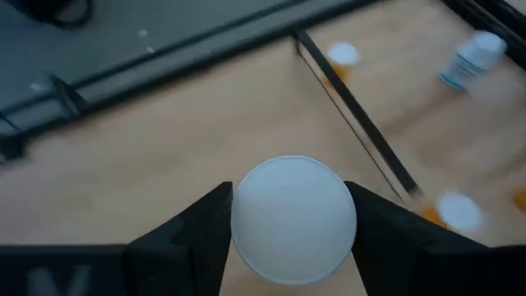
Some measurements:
open gripper how much for the white cap @ (343,53)?
[a] 87 mm
[b] 49 mm
Answer:
b
With the gripper opened to 30 mm, will the white bottle @ (479,54) fit between the fingers?
[a] Yes
[b] No
Answer:
b
